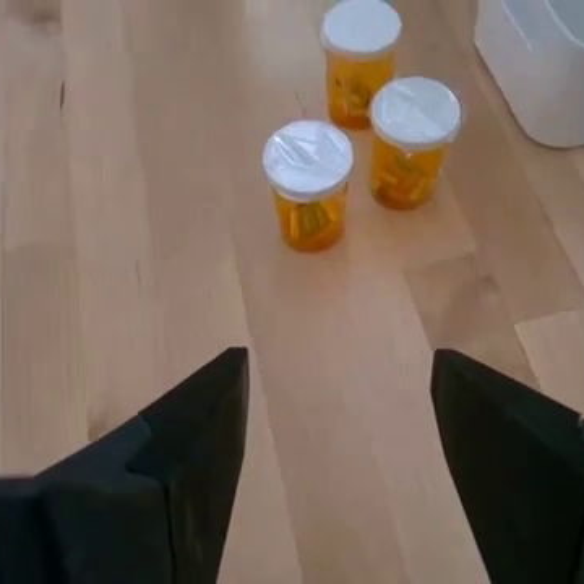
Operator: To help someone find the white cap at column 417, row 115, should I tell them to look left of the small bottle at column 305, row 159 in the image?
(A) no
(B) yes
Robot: A
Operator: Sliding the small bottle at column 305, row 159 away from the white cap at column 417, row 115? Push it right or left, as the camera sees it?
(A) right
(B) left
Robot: B
